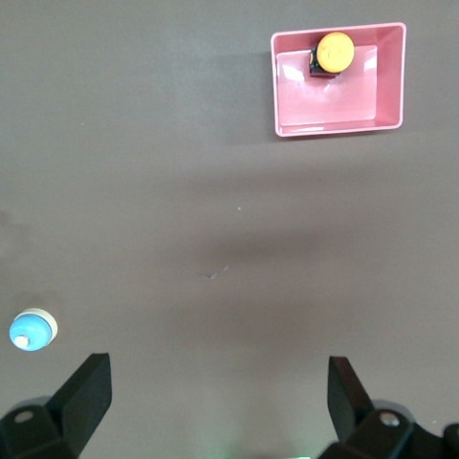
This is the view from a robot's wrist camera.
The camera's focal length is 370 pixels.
Prompt: Using the camera on the wrist, should the hand be nudged up or down to point right at the pink bin at (362, 99)?
a) up
b) down
Response: a

Prompt: How far is the yellow cap at (335, 50) from the end effector fingertips?
a) 13.8 inches
b) 7.6 inches
Response: a

Prompt: Still short of the pink bin at (362, 99) after the jaws advance 8 inches straight ahead?
a) No
b) Yes
Response: b

Prompt: The pink bin at (362, 99), left of the hand or right of it?
a) right
b) left
Response: a

